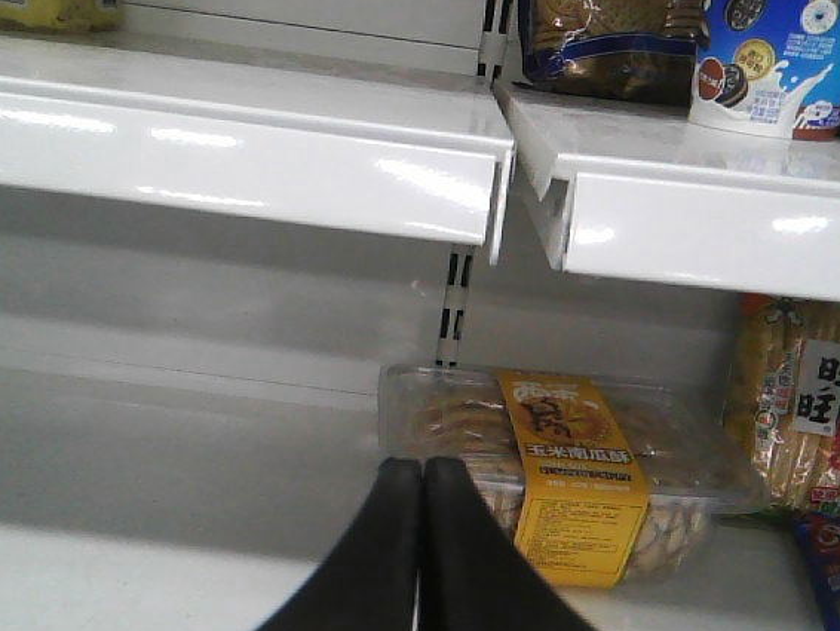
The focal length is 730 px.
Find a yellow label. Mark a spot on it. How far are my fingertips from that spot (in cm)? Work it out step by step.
Where the fingertips would meet: at (425, 510), depth ≈ 12.0 cm
Yellow label: at (585, 486), depth ≈ 42.7 cm
Forward = object depth - fingertip depth = 42.7 - 12.0 = 30.7 cm
Right of the fingertips ≈ 9.3 cm
Down from the fingertips ≈ 6.2 cm
Total distance = sqrt(forward^2 + right^2 + down^2) = sqrt(30.7^2 + 9.3^2 + 6.2^2) = 32.7 cm
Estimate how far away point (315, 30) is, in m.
0.546
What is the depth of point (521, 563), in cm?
8.5
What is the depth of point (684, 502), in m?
0.435
